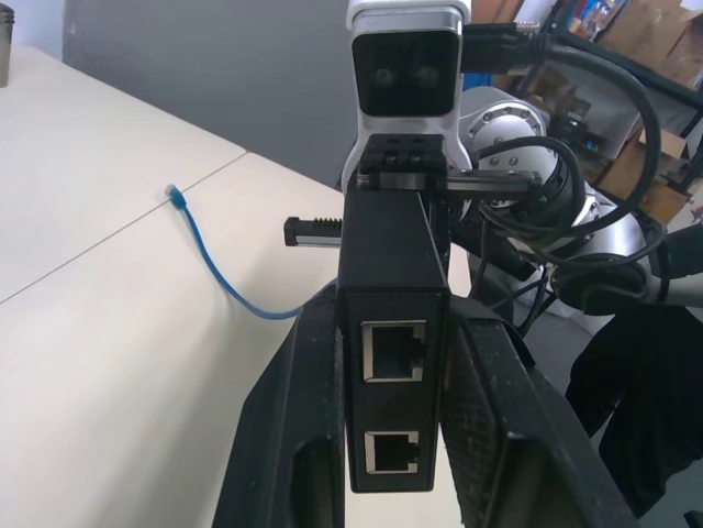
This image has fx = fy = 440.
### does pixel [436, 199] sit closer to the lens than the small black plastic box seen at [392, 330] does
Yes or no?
no

